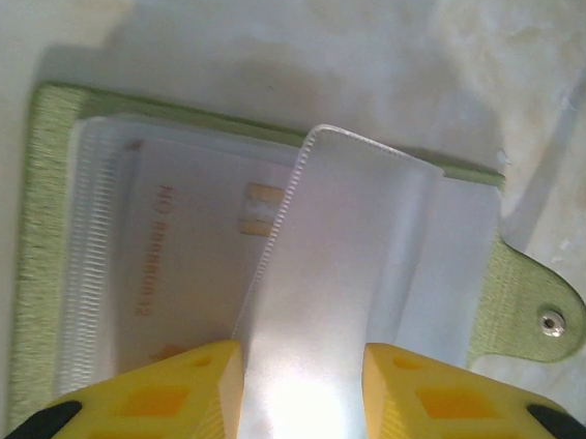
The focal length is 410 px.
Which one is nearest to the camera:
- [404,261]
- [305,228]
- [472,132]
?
[305,228]

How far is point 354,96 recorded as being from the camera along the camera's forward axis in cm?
11.5

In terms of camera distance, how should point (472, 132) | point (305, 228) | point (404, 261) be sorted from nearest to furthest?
point (305, 228) → point (404, 261) → point (472, 132)

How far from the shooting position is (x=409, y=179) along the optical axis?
0.119 meters

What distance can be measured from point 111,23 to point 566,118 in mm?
193

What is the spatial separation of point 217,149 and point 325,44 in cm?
4.5

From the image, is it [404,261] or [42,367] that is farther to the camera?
[404,261]

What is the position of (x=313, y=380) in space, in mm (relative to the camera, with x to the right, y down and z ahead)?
(6, 44, 111)

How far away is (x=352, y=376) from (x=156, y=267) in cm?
6.9

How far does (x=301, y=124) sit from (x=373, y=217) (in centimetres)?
3.2

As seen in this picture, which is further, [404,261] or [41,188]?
[404,261]

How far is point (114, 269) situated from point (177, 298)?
14mm

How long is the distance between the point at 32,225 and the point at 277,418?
0.075 m

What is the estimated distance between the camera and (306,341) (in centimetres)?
10.7

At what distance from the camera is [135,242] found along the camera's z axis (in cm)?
8.0

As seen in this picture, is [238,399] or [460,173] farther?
[460,173]

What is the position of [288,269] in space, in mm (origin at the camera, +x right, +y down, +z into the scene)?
(-1, 12, 99)

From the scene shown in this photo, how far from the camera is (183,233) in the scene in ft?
0.274

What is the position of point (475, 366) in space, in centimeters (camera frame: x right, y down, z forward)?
(8.1, 6.5, 18.0)

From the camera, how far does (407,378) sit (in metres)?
0.074

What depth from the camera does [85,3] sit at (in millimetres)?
76

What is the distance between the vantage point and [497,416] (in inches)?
2.44

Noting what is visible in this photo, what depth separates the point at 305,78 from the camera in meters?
0.105
